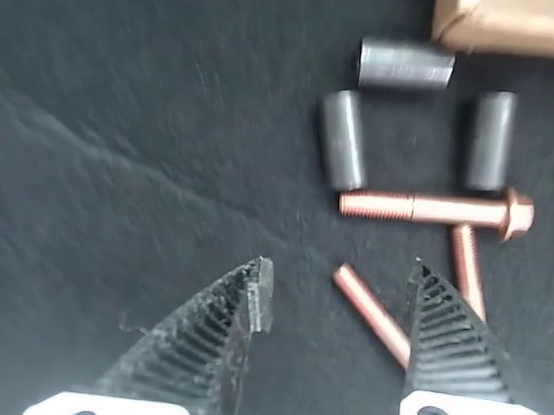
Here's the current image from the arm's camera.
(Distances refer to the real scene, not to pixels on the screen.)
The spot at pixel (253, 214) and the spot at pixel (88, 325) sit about 10cm from each other.
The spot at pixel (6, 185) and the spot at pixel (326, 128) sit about 15cm from each other.
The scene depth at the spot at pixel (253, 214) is 21cm.
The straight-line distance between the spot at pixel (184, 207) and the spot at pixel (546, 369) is 18cm.
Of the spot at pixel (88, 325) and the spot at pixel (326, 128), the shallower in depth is the spot at pixel (326, 128).
